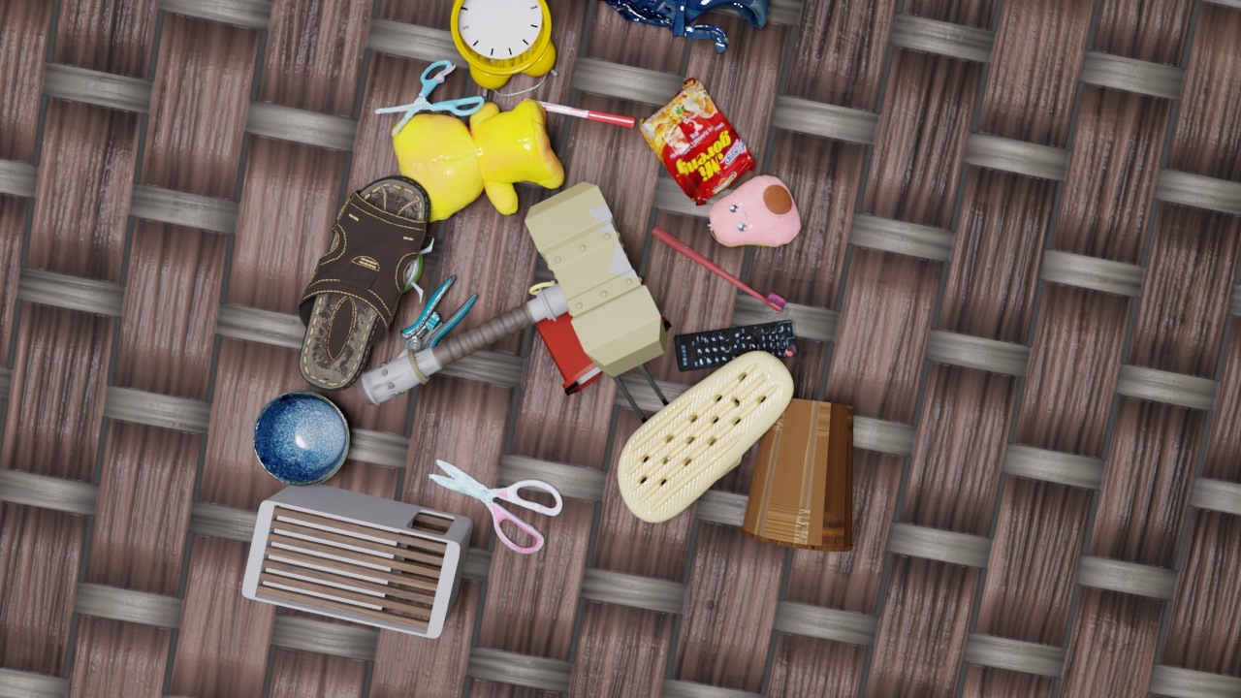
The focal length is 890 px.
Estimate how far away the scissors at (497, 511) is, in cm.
111.3
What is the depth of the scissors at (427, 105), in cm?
104.1
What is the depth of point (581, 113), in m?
1.081
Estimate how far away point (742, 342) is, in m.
1.095
